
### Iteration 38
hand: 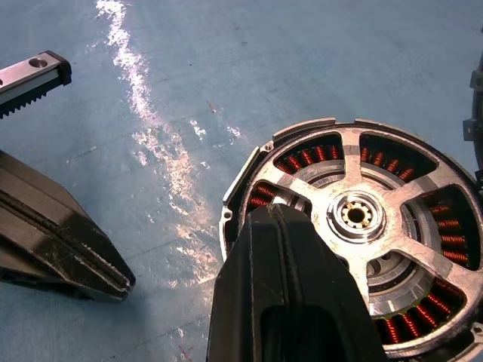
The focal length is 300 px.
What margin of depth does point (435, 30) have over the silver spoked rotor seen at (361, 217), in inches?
4.1 in
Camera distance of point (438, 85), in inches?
7.4 in

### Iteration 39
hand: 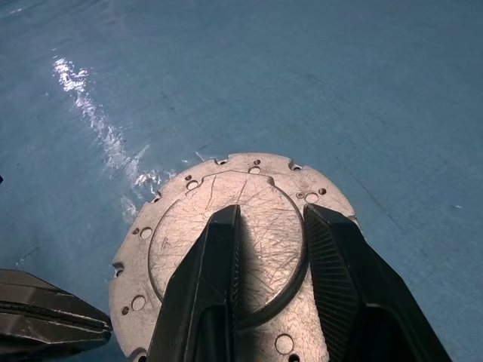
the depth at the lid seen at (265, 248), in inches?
3.8 in
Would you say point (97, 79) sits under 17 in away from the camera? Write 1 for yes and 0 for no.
1
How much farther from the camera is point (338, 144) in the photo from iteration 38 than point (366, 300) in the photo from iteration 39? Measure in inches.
2.7 in
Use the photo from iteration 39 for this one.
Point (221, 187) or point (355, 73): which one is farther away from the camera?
point (355, 73)
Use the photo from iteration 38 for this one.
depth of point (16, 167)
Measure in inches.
4.3 in
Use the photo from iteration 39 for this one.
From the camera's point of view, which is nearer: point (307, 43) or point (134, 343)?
point (134, 343)
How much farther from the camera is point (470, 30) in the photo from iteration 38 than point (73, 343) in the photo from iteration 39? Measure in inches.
4.2 in
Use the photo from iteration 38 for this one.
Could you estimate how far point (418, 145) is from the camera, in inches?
4.7 in
